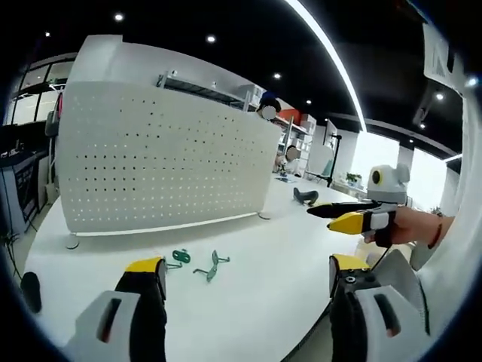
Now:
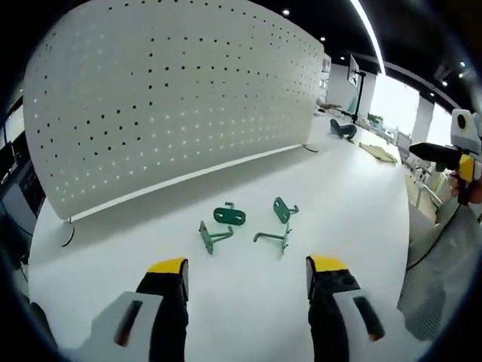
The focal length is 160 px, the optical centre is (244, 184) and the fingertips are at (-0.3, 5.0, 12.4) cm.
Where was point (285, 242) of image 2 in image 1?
[209, 275]
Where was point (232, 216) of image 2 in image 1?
[183, 257]
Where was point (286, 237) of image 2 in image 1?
[212, 273]
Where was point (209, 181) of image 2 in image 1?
[175, 234]
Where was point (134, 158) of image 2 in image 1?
[127, 200]
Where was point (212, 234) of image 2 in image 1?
[168, 264]
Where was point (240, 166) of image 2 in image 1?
[200, 227]
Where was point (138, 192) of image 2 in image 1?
[127, 231]
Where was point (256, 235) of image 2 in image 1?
[195, 270]
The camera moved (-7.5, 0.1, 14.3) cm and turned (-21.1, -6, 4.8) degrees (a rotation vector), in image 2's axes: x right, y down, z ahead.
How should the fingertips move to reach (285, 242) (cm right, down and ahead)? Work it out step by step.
In image 1: (209, 275)
Lens distortion: too large to triangulate
Estimated depth ≈ 18.9 cm
Right of the camera ≈ 5.3 cm
Down from the camera ≈ 7.4 cm
From the fingertips = (right, down, depth) - fingertips = (5.3, 7.4, 18.9) - (-0.3, 5.0, 12.4) = (5.6, 2.4, 6.5) cm
Between the fingers? no
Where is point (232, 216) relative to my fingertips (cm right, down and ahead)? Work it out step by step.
In image 1: (183, 257)
Lens distortion: too large to triangulate
Estimated depth ≈ 21.5 cm
Right of the camera = (x - centre x) * depth / focal length = (232 - 244) * 21.5 / 160 = -1.6 cm
Down from the camera = (y - centre y) * depth / focal length = (216 - 184) * 21.5 / 160 = 4.3 cm
From the fingertips = (right, down, depth) - fingertips = (-1.6, 4.3, 21.5) - (-0.3, 5.0, 12.4) = (-1.3, -0.7, 9.1) cm
Between the fingers? no
